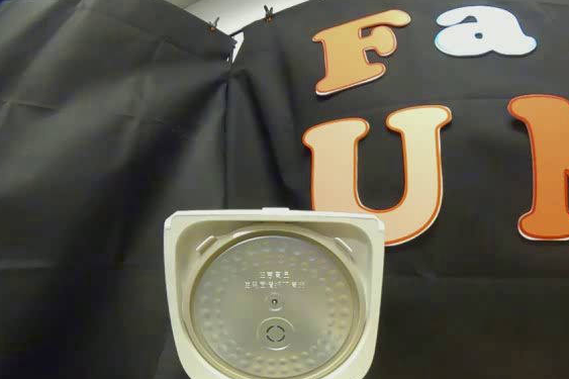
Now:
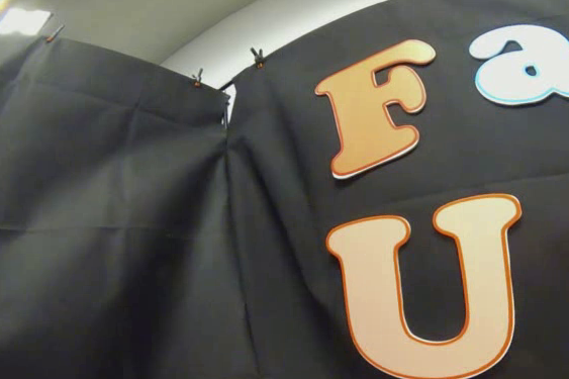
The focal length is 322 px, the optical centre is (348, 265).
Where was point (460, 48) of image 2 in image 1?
[430, 17]
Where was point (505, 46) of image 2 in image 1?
[465, 19]
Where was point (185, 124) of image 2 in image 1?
[198, 56]
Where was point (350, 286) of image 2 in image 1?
[316, 167]
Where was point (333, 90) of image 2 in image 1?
[326, 38]
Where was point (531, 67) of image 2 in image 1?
[479, 33]
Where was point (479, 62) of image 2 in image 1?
[441, 27]
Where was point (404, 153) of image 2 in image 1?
[372, 79]
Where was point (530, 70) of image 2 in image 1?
[478, 35]
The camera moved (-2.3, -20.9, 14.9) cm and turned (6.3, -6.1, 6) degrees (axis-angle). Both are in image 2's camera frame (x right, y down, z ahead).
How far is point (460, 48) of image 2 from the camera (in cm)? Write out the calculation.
Match in image 1: (430, 17)
Lens distortion: too large to triangulate
Estimated depth ≈ 53.1 cm
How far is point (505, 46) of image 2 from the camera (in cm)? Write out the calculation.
Match in image 1: (465, 19)
Lens distortion: too large to triangulate
Estimated depth ≈ 47.1 cm
